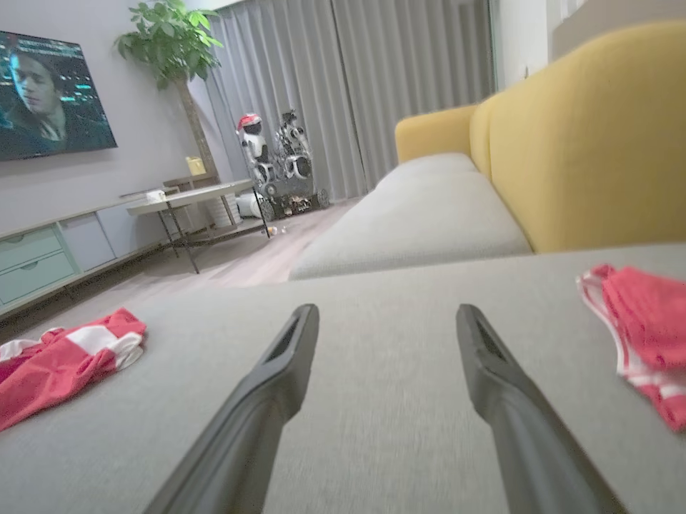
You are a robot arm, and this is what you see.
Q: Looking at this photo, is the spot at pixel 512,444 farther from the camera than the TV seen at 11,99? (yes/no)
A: no
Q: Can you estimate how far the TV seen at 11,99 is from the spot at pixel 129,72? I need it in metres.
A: 1.077m
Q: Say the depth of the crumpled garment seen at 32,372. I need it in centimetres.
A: 42.3cm
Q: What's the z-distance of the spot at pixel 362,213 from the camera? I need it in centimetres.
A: 113.9cm
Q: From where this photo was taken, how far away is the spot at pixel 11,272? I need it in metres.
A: 1.901m
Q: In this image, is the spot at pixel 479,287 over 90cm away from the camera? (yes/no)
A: no
